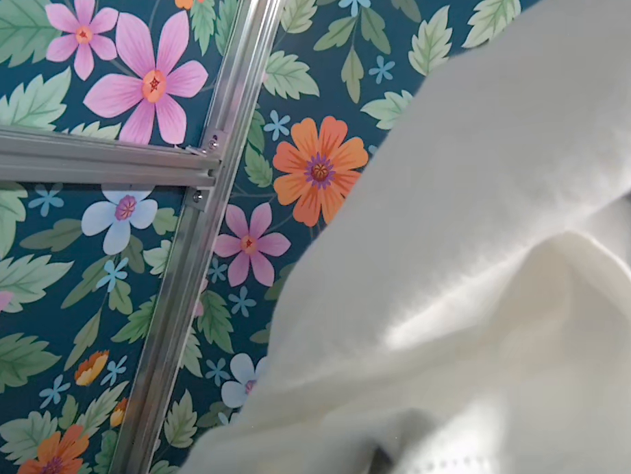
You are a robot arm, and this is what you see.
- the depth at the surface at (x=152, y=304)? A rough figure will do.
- about 0.60 m
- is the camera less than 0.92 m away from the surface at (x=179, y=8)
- yes
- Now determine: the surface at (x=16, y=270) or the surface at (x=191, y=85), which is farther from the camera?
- the surface at (x=191, y=85)
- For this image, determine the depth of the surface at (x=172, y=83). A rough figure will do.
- about 0.49 m
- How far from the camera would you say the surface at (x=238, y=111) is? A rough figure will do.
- about 0.54 m
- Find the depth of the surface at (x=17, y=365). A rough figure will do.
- about 0.47 m
